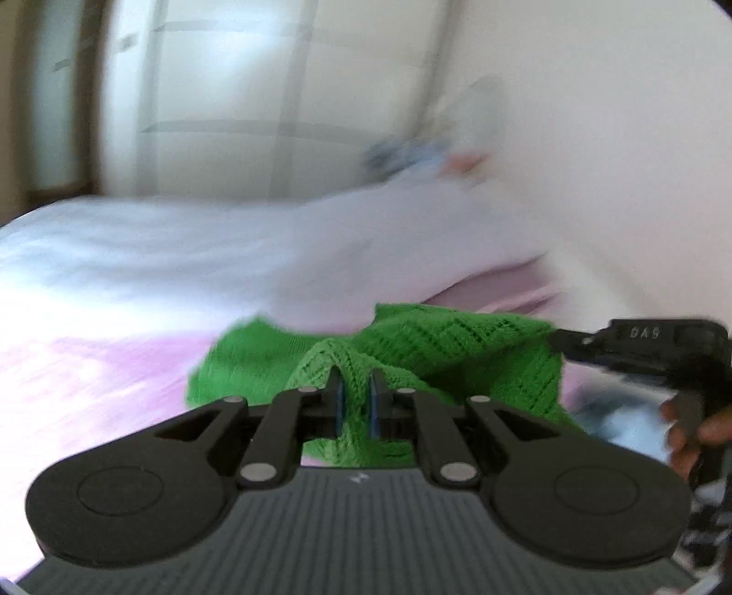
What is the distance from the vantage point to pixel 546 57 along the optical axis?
3.553 ft

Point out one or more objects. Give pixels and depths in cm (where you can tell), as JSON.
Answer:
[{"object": "pink sheet", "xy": [91, 375], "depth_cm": 57.9}, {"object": "green open-knit garment", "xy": [435, 348]}, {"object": "white duvet", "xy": [182, 255], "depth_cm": 82.9}]

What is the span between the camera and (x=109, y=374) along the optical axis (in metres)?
0.600

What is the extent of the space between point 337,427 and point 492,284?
0.921 metres

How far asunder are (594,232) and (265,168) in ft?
5.448

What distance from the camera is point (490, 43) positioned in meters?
1.377

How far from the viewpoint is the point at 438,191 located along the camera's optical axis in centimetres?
115.4

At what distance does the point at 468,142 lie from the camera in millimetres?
1606

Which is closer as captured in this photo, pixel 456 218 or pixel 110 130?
pixel 456 218

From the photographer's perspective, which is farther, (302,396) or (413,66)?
(413,66)

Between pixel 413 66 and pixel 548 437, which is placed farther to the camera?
pixel 413 66

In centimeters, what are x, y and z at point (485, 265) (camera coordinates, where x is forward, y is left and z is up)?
(89.2, -34.9, 8.9)

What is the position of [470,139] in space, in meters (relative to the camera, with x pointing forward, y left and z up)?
(1.599, -0.591, 0.833)

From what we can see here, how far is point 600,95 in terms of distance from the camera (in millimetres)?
893

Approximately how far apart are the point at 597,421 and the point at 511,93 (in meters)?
1.448

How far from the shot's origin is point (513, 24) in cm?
120.5

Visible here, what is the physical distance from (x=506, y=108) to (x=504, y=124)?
3.58 inches

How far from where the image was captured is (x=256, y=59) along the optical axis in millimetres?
1434
